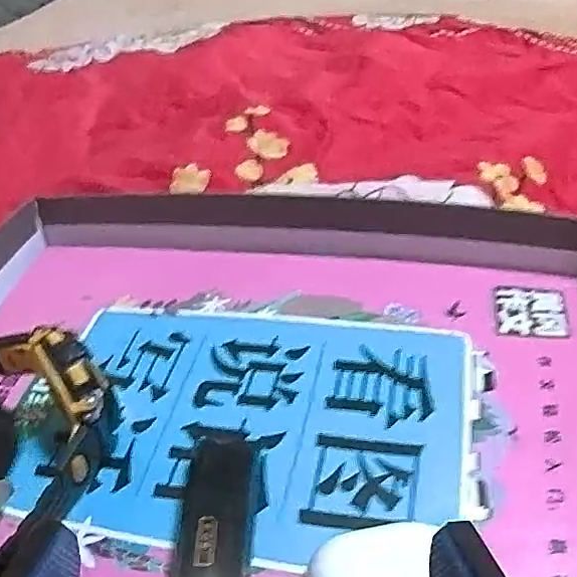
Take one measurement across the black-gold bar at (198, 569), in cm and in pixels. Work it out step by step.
True size ≈ 2.2 cm
Edge pixels: (169, 566), (248, 575)
Apparent size = √((248 - 169)² + (575 - 566)²) = 80 px
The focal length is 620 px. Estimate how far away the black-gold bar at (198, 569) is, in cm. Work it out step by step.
Depth = focal length × true size / apparent size = 620 × 2.2 / 80 = 17.1 cm
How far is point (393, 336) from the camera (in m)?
0.250
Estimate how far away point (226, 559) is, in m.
0.163
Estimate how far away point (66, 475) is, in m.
0.194
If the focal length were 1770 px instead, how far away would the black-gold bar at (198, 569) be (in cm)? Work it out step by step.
Depth = focal length × true size / apparent size = 1770 × 2.2 / 80 = 48.7 cm
